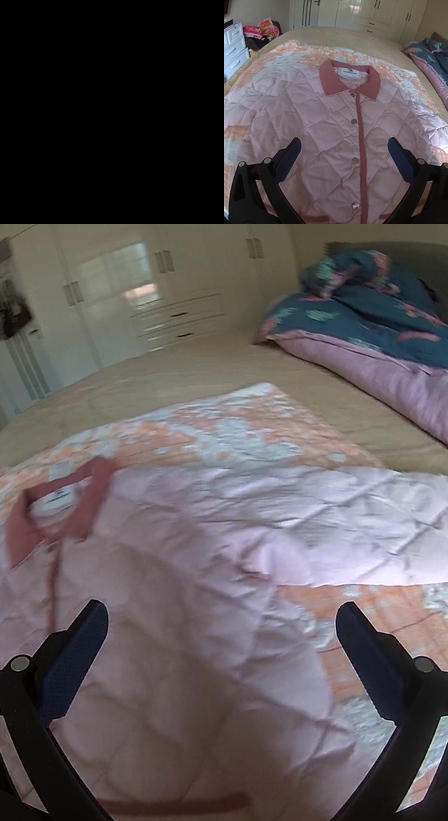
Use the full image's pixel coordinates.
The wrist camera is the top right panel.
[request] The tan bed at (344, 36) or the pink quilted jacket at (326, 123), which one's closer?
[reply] the pink quilted jacket
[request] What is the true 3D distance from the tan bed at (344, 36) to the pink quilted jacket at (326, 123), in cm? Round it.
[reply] about 93 cm
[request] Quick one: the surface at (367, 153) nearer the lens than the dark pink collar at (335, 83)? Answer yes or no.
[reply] yes
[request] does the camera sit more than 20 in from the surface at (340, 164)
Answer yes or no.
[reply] no
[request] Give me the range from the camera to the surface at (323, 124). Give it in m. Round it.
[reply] about 0.24 m
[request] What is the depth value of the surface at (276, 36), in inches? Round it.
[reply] about 52 in
